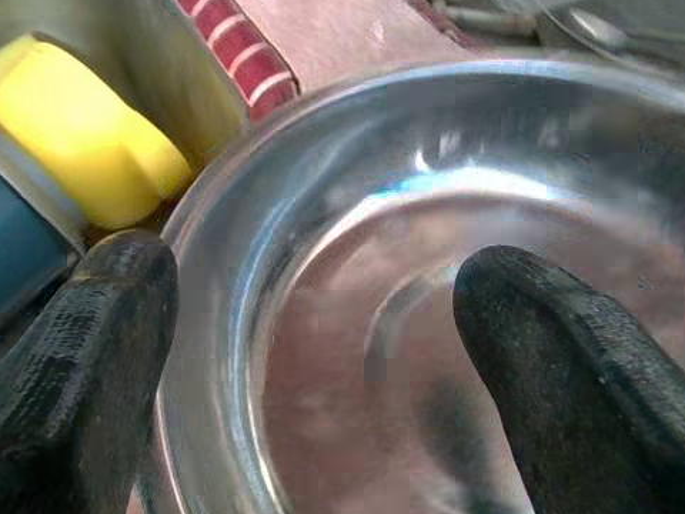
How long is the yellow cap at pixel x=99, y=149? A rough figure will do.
0.10 m
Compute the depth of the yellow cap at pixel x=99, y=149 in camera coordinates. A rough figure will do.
0.27 m
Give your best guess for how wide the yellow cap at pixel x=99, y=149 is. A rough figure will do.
0.05 m
